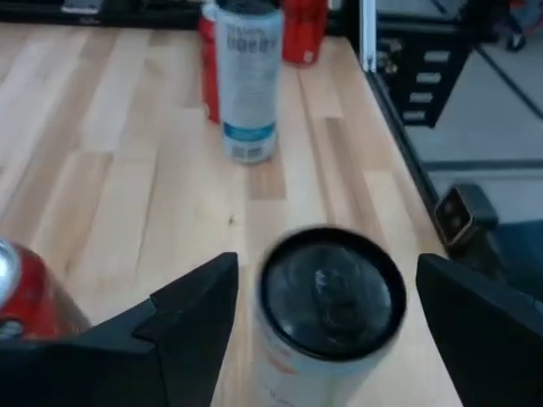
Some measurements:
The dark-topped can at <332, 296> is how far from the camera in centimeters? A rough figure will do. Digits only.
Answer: 13
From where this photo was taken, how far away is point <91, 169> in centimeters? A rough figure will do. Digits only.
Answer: 38
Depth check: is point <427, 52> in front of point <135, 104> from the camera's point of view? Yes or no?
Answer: no
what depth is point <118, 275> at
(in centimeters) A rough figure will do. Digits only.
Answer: 30
